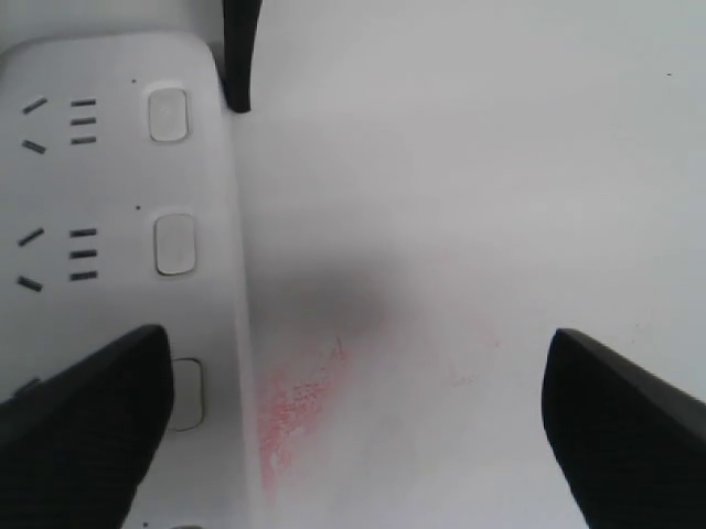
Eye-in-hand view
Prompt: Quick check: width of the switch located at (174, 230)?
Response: 1.1cm

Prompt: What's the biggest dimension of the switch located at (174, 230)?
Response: 1.8cm

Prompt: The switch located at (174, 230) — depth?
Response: 15.9cm

